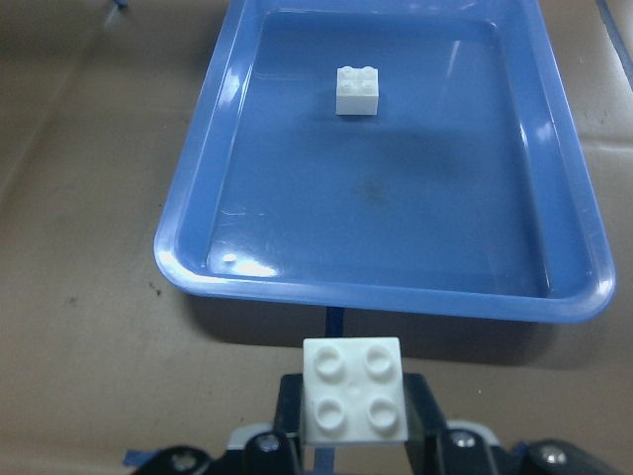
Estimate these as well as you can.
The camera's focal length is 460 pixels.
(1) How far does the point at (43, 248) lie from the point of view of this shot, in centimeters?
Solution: That's 30.0 cm.
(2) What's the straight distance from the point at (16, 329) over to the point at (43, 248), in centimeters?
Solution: That's roughly 5.5 cm.
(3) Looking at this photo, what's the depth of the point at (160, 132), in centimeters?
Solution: Approximately 35.6 cm.
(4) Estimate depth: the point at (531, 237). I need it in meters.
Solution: About 0.301 m from the camera.
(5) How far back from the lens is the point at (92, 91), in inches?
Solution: It's roughly 15.0 in from the lens.
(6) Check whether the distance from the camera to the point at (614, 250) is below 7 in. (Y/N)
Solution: N
